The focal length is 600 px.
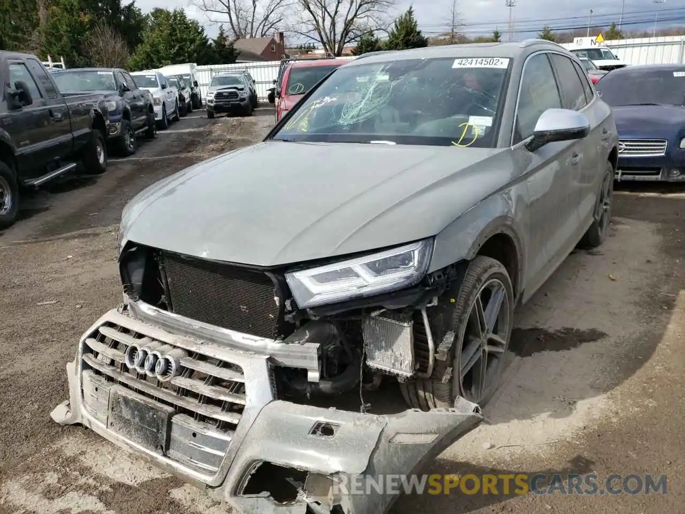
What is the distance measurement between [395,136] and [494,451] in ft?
5.99

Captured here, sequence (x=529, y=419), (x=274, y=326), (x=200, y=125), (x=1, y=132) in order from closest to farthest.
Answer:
(x=274, y=326)
(x=529, y=419)
(x=1, y=132)
(x=200, y=125)

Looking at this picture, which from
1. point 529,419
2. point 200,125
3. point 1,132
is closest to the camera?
point 529,419

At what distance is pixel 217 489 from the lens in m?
2.25

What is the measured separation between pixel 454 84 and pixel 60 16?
1565 inches

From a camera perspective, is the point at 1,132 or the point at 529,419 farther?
the point at 1,132

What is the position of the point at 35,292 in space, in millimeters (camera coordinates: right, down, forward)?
(-2695, 308, 5262)

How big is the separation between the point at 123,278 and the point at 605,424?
2.52m

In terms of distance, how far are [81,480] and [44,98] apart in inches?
289

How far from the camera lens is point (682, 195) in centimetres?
790

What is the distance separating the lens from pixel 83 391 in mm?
2789

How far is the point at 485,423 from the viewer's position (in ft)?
10.1

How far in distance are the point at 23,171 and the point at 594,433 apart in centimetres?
772

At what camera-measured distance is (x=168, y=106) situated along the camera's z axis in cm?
1962

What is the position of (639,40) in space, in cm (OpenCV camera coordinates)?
(1547, -1126, 3117)

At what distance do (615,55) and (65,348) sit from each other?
96.6 feet

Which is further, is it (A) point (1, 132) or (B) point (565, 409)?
(A) point (1, 132)

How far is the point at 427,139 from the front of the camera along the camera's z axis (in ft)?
11.3

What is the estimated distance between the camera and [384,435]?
2.06m

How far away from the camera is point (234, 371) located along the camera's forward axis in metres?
2.35

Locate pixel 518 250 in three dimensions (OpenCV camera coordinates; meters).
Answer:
(0.94, -0.04, 3.21)

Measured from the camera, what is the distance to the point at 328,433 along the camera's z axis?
211 cm

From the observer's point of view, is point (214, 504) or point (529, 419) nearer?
point (214, 504)
